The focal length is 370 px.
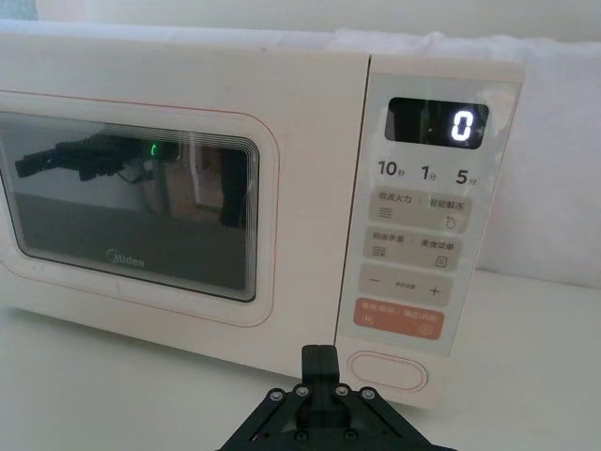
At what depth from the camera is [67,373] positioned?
0.987 feet

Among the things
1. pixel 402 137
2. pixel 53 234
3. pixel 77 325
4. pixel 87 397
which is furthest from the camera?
pixel 77 325

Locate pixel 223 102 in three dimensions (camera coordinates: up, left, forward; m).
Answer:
(0.078, 0.048, 0.231)

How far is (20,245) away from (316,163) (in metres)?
0.28

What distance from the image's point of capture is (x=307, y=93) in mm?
215

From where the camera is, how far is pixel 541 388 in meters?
0.32

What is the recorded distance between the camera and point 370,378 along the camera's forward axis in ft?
0.90

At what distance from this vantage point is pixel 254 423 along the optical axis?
0.12 meters

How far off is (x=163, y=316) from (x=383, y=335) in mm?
177

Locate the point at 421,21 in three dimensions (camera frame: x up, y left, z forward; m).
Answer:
(0.290, -0.170, 0.514)

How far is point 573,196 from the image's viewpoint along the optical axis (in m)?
0.46

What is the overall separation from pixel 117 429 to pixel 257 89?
25.1 centimetres

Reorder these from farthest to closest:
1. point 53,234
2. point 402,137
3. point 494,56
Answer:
point 494,56 > point 53,234 > point 402,137

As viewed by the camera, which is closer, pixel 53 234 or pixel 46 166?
pixel 46 166

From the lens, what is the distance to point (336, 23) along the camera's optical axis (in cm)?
53.8

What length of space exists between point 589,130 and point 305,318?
0.41 meters

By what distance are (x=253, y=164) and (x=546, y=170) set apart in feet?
1.32

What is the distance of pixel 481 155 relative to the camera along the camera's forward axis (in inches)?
8.03

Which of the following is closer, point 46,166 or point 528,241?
point 46,166

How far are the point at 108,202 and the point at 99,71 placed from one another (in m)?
0.10

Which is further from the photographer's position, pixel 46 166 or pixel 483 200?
pixel 46 166

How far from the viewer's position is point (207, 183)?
0.845 ft

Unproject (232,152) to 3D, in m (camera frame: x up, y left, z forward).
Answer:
(0.049, 0.044, 0.243)
